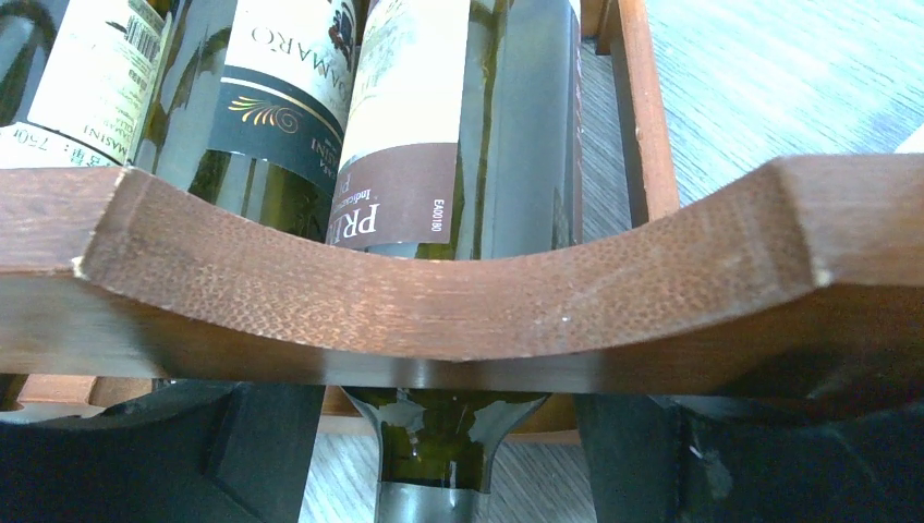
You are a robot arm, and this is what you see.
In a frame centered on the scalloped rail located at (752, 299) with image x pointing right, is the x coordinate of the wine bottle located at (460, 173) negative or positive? Negative
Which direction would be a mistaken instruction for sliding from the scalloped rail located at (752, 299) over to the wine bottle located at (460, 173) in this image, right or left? Right
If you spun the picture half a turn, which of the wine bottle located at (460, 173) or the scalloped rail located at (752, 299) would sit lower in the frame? The wine bottle
